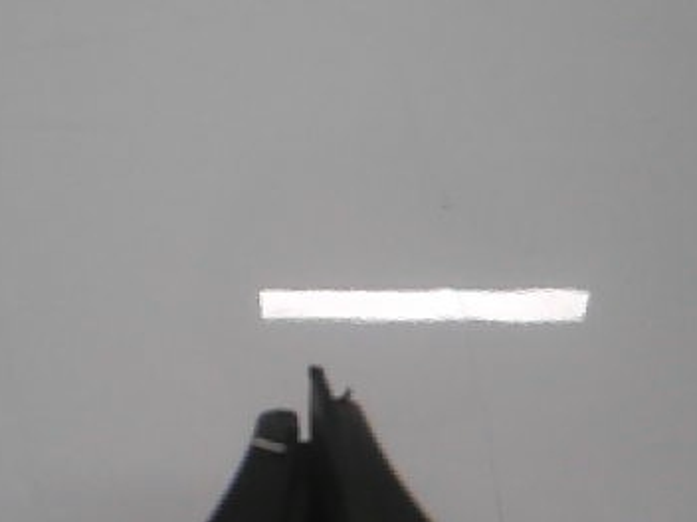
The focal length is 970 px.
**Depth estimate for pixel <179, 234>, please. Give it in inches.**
That's 14.8 in.

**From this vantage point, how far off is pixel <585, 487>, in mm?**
I'd estimate 361 mm.

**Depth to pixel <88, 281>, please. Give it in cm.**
I'd estimate 37.3 cm.

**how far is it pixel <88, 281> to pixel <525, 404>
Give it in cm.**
The distance is about 17.1 cm.

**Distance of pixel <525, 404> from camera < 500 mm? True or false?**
True.

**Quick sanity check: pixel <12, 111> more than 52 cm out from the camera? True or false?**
False.

